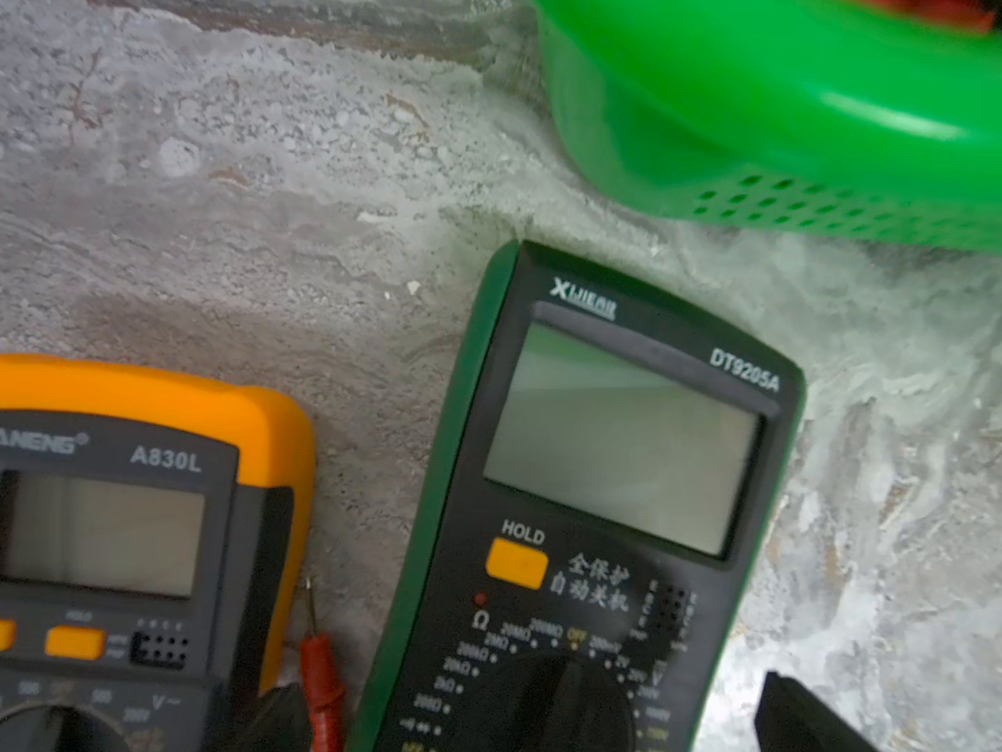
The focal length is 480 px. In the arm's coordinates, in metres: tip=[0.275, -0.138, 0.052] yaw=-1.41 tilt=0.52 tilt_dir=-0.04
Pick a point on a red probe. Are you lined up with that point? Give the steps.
Red probe: pixel (322, 688)
Where the gripper would land: (528, 680)
Offset right in the picture ≈ -0.050 m
Offset up in the picture ≈ -0.011 m
Picture right, in the arm's axes = (cos(yaw), sin(yaw)) = (cos(-1.41), sin(-1.41)) = (0.160, -0.987)
Picture up, in the arm's axes = (-sin(yaw), cos(yaw)) = (0.987, 0.160)
Move = offset right * picture right + offset up * picture up = -0.050 * (0.160, -0.987) + (-0.011) * (0.987, 0.160) = (-0.019, 0.048) m
Target = tip + move = (0.275, -0.138) + (-0.019, 0.048) = (0.256, -0.090) m
Length of the move = sqrt((-0.019)^2 + 0.048^2) = 0.052 m
Lined up (within 0.02 m)? 0.052 >= 0.02, so no
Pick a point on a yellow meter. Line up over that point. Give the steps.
Yellow meter: pixel (97, 524)
Where the gripper would land: (528, 680)
Offset right in the picture ≈ -0.089 m
Offset up in the picture ≈ 0.033 m
Picture right, in the arm's axes = (cos(yaw), sin(yaw)) = (cos(-1.41), sin(-1.41)) = (0.160, -0.987)
Picture up, in the arm's axes = (-sin(yaw), cos(yaw)) = (0.987, 0.160)
Move = offset right * picture right + offset up * picture up = -0.089 * (0.160, -0.987) + 0.033 * (0.987, 0.160) = (0.018, 0.093) m
Target = tip + move = (0.275, -0.138) + (0.018, 0.093) = (0.293, -0.045) m
Length of the move = sqrt(0.018^2 + 0.093^2) = 0.095 m
Lined up to begin with (within 0.02 m)? 0.095 >= 0.02, so no
